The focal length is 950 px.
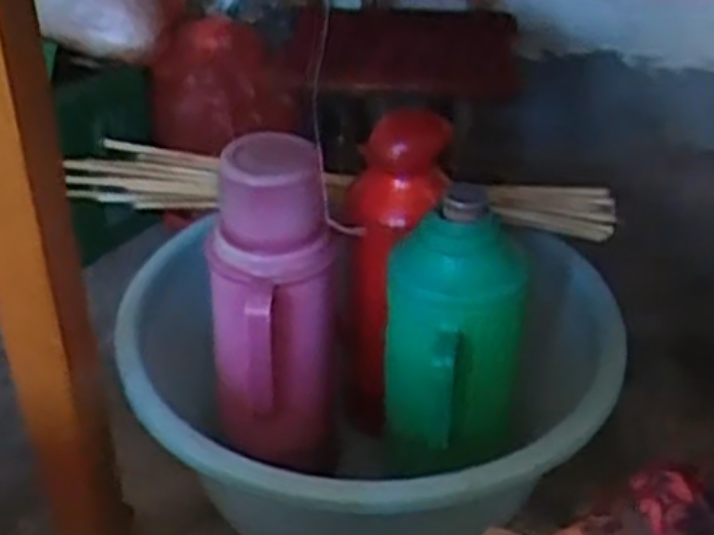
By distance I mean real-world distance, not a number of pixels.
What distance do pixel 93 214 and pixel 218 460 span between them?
418 mm

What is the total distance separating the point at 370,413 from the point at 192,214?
0.956 ft

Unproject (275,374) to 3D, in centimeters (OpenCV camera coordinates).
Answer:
(-7.3, 9.6, 86.2)

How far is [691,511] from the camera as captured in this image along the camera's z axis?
1.075 ft

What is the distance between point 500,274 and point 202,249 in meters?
0.27

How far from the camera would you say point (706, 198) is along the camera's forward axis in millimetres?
1328

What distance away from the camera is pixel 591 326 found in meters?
0.84

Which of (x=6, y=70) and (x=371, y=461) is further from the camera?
(x=371, y=461)

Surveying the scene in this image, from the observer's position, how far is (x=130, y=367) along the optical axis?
0.85m

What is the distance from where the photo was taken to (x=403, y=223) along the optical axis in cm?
86.0

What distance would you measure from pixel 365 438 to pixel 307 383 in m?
0.11

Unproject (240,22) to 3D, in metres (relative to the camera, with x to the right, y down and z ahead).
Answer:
(-0.144, -0.305, 1.191)

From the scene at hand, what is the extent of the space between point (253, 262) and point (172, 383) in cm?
16.4

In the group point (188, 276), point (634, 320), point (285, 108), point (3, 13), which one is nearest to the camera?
point (3, 13)

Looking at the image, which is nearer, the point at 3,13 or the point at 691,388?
the point at 3,13

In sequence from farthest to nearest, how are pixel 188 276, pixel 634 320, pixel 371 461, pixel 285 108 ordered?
pixel 285 108 → pixel 634 320 → pixel 371 461 → pixel 188 276

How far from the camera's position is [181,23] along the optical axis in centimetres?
117.2

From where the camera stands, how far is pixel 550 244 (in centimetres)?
92.3

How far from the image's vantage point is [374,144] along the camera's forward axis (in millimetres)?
836

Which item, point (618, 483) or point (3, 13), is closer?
point (3, 13)

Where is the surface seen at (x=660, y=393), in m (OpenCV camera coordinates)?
(0.330, 0.137, 1.026)

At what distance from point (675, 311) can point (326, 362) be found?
0.48m

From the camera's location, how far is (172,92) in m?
1.25
